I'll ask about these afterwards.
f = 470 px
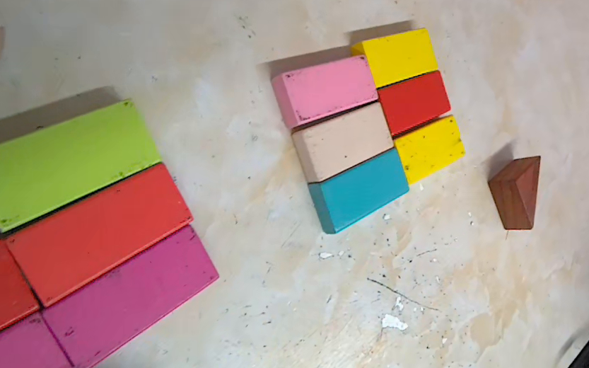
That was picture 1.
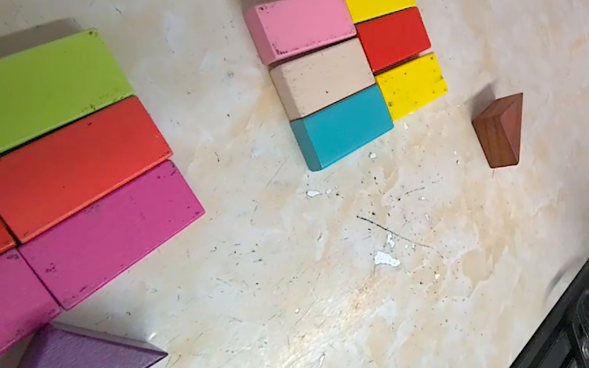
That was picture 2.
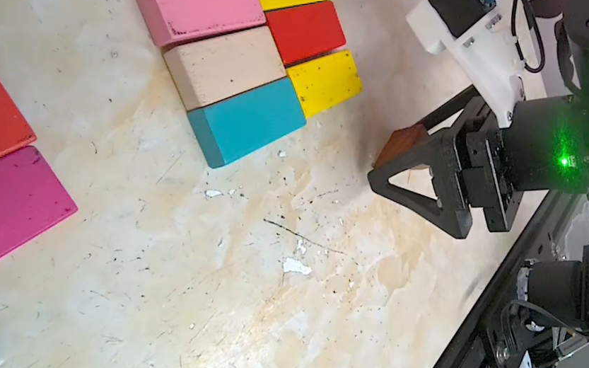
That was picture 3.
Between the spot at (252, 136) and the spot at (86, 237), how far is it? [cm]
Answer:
8.5 centimetres
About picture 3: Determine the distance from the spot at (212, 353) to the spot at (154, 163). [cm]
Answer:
9.2 centimetres
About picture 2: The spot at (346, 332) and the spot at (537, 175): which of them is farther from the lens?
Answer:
the spot at (537, 175)
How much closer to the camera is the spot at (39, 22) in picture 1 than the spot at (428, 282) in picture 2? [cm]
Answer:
8.6 centimetres
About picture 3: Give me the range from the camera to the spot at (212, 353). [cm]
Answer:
26.7 centimetres
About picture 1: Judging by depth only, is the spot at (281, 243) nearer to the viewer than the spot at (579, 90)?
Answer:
yes
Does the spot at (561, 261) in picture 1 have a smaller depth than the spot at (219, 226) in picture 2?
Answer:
no
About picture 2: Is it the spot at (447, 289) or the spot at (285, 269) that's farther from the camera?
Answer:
the spot at (447, 289)
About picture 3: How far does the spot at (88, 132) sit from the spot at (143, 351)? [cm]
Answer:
9.3 centimetres
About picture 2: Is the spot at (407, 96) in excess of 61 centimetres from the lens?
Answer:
no
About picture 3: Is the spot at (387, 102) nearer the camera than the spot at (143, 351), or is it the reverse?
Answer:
the spot at (143, 351)
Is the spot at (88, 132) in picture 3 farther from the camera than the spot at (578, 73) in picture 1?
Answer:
no
